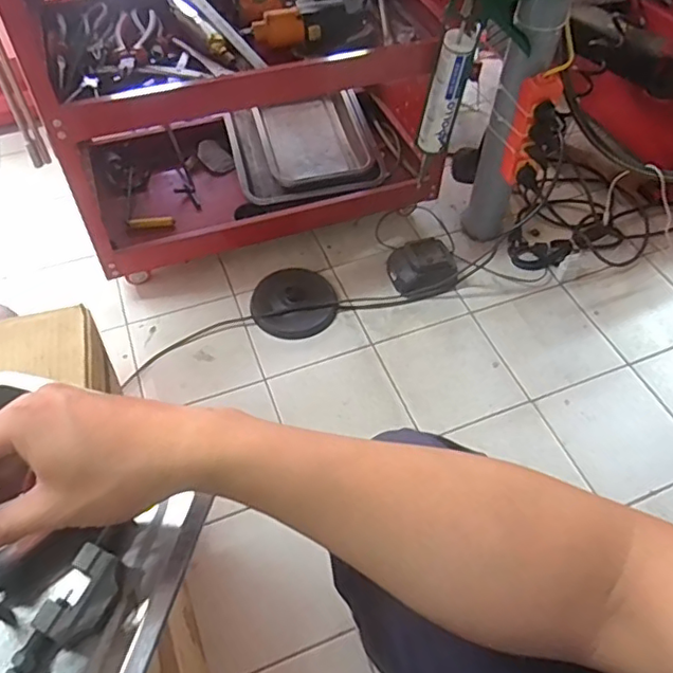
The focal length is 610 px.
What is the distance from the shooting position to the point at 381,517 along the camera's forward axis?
1.035 ft

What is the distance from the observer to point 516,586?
31.0 centimetres

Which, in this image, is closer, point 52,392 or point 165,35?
point 52,392

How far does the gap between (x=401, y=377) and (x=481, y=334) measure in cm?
17.0

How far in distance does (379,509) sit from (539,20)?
2.684ft

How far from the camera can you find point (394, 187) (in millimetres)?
1155

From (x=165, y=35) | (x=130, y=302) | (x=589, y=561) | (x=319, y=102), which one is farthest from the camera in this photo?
(x=319, y=102)

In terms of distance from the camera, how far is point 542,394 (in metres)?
1.02

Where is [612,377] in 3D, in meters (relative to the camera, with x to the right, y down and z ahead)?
(0.460, 0.065, 1.031)

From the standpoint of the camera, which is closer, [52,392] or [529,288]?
[52,392]

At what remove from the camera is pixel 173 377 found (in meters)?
1.03

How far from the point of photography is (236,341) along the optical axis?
3.504 feet

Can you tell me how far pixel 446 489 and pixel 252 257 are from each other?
924 millimetres

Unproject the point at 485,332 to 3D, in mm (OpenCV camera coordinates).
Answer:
(263, -9, 1082)

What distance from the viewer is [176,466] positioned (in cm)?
30.9

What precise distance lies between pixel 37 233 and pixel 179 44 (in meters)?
0.48

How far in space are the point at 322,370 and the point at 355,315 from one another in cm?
12.9

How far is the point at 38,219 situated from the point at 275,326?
0.55m

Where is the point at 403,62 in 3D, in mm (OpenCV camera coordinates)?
(130, -530, 1133)

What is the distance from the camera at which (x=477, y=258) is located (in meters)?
1.17

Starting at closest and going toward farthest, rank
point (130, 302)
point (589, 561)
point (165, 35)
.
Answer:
point (589, 561)
point (165, 35)
point (130, 302)

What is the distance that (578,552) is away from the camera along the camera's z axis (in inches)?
12.11

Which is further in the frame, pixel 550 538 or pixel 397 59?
pixel 397 59
